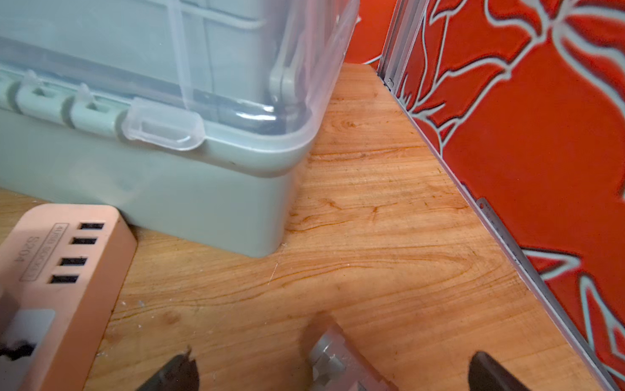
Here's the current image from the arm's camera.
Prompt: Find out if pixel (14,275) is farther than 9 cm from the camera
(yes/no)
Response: Yes.

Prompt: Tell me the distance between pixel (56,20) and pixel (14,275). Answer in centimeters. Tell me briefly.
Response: roughly 11 cm

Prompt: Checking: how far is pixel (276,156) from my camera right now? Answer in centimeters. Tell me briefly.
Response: It's 13 cm away.

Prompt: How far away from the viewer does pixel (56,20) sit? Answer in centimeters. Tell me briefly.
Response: The camera is 12 cm from pixel (56,20).

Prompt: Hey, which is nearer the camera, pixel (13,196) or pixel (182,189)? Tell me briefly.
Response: Pixel (182,189) is nearer the lens.

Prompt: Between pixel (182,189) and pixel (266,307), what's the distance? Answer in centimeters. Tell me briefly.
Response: About 8 cm.

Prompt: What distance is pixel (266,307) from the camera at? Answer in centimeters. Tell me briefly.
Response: It's 18 cm away.

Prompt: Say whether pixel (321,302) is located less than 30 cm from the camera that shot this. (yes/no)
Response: Yes.

